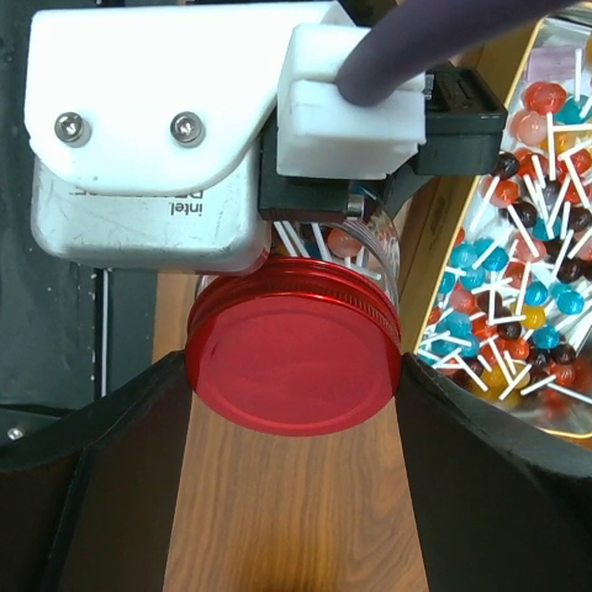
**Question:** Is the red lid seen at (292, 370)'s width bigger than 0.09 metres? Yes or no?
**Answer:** No

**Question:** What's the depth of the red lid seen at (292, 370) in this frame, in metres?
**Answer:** 0.139

